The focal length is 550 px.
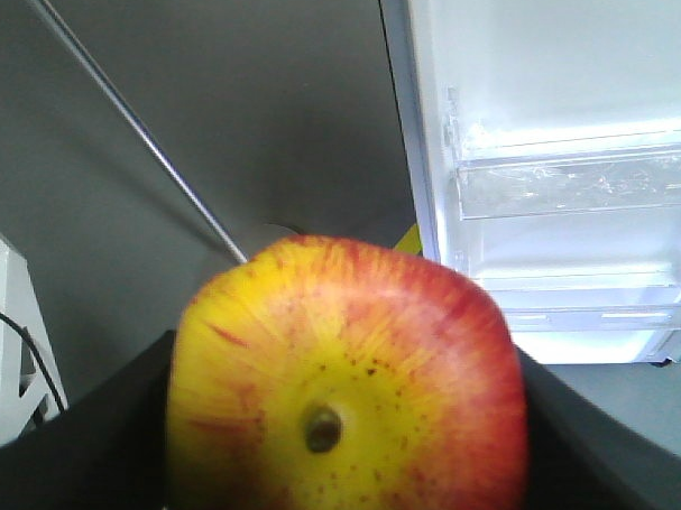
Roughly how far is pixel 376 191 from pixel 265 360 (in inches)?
51.20

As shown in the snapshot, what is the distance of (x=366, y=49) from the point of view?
1628 millimetres

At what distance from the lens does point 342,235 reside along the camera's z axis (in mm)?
1342

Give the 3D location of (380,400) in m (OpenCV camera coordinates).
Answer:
(0.006, 0.022, 0.085)

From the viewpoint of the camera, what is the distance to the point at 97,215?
1.579m

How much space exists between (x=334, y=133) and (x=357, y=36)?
1.255 ft

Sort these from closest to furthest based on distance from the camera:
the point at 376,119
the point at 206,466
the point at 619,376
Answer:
the point at 206,466, the point at 619,376, the point at 376,119

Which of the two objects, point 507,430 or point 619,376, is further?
point 619,376

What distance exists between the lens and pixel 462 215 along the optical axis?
0.498 meters

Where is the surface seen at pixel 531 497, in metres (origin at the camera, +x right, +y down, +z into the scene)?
(0.022, 0.028, 0.064)

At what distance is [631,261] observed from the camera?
0.694 m

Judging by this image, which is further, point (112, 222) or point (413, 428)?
point (112, 222)

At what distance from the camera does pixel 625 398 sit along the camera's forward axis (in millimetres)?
1016

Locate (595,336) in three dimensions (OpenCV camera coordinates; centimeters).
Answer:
(38.0, 12.2, 83.5)

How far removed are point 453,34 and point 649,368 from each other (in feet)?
2.854

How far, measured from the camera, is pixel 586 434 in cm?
8.1

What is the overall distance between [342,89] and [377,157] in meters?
0.291

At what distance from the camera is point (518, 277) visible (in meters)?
0.728

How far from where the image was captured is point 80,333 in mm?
1416

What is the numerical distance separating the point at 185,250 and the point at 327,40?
2.594 feet

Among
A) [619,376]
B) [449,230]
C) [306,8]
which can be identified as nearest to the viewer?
[449,230]

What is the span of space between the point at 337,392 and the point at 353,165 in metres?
1.367
